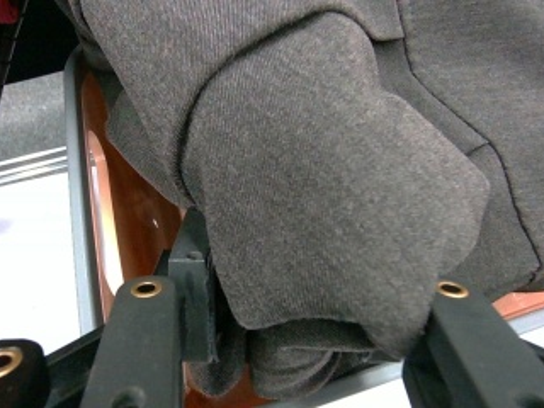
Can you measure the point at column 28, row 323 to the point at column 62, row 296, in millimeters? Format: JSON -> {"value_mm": 21}
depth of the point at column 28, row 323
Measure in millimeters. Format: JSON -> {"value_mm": 187}
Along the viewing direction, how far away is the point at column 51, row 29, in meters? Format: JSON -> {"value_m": 1.006}
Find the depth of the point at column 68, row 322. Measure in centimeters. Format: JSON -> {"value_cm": 19.0}
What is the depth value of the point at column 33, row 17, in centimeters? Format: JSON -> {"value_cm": 96.4}
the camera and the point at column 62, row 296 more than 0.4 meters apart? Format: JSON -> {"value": false}
